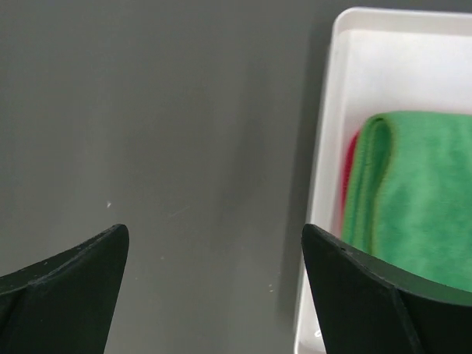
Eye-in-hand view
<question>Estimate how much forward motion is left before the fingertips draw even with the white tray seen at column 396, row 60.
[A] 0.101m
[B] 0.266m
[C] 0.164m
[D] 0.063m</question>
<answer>C</answer>
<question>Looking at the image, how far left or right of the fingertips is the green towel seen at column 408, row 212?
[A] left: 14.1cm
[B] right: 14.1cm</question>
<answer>B</answer>
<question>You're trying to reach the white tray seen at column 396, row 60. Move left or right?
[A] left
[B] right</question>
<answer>B</answer>
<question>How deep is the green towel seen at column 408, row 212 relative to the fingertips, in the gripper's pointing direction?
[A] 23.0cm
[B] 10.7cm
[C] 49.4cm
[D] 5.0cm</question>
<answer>D</answer>
